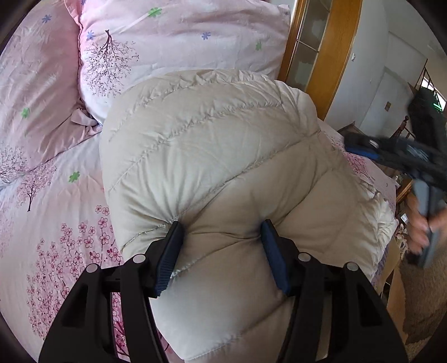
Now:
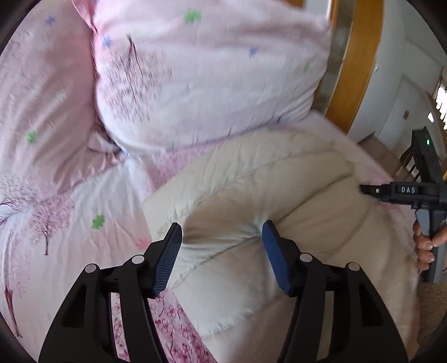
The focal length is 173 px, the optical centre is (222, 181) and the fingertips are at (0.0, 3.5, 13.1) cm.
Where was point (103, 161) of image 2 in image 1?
[83, 132]
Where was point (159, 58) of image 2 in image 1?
[130, 46]
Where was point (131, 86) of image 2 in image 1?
[107, 69]
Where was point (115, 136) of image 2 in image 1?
[93, 111]
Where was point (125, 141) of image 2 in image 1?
[101, 114]
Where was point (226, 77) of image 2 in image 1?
[181, 58]
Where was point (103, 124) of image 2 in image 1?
[84, 102]
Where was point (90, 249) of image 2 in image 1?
[65, 197]
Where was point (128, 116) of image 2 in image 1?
[104, 93]
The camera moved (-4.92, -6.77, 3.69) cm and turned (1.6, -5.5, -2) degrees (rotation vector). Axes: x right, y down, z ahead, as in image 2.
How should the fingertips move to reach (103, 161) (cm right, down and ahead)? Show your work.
Match in image 1: (83, 132)
Lens distortion: too large to triangulate
Depth: about 22.9 cm
Right of the camera: about -19.2 cm
Down from the camera: about -3.3 cm
From the fingertips = (right, down, depth) - fingertips = (-19.2, -3.3, 22.9) - (0.0, 3.5, 13.1) = (-19.2, -6.8, 9.8) cm
If I closed now, would that point be between the fingertips? no
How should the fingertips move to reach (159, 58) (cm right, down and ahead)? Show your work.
Match in image 1: (130, 46)
Lens distortion: too large to triangulate
Depth: about 20.5 cm
Right of the camera: about -9.8 cm
Down from the camera: about -19.2 cm
From the fingertips = (right, down, depth) - fingertips = (-9.8, -19.2, 20.5) - (0.0, 3.5, 13.1) = (-9.8, -22.7, 7.4) cm
If I closed now, would that point be between the fingertips? no
